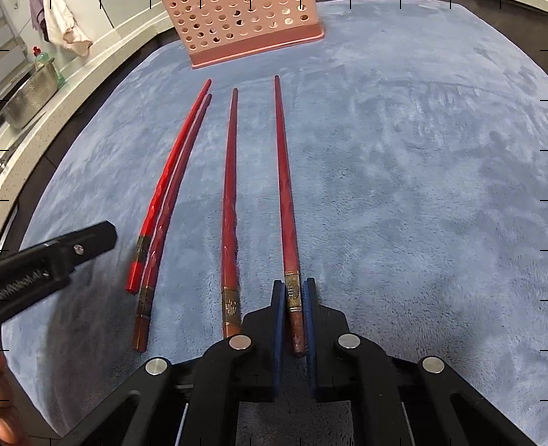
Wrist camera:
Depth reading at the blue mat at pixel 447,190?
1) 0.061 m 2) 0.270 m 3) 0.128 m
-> 3
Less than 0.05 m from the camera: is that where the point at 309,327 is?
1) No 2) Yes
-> 1
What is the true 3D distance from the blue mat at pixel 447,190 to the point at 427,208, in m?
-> 0.018 m
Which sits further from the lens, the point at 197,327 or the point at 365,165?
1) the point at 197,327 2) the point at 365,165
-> 2
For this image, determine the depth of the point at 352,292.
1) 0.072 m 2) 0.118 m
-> 2
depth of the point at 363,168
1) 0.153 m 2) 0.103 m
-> 1
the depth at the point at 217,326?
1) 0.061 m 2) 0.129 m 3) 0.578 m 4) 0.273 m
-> 2
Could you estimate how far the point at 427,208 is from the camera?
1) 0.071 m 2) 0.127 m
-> 2
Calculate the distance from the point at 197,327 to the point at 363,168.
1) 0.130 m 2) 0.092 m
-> 1
